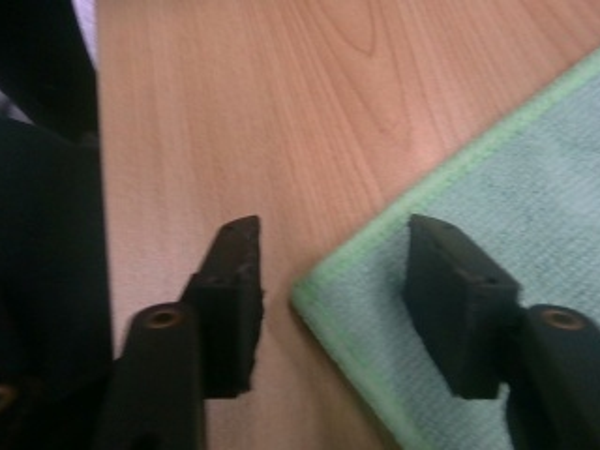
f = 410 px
Q1. Roughly how far is point (501,74) from point (599,314) in the actual scene?
A1. 7.9 centimetres

Q2. I'd like the distance from the camera to point (156,295).
A2. 12.4 centimetres

Q3. Is point (439,79) in excess of 30 centimetres from the lens? (Y/N)
A3. N

Q4. How much extra depth does point (501,74) have over point (430,407)?
A4. 3.0 centimetres

Q5. Where along the depth axis is point (265,66), counting from the camera?
A5. 15.0 centimetres

Q6. How far does the camera sit from point (374,342)?
A6. 11.0 centimetres

